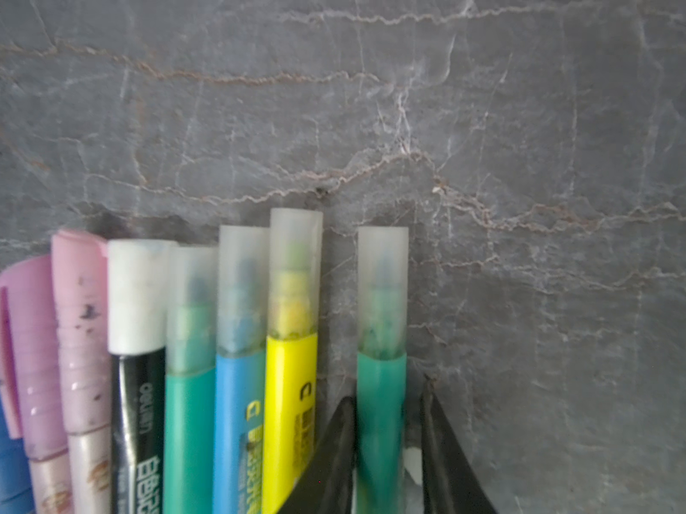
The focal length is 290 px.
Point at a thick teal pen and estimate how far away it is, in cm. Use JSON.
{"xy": [191, 302], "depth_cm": 8.8}
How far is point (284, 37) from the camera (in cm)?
9.2
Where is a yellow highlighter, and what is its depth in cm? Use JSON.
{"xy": [294, 223], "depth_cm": 8.3}
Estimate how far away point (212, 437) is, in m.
0.091
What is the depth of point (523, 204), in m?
0.093
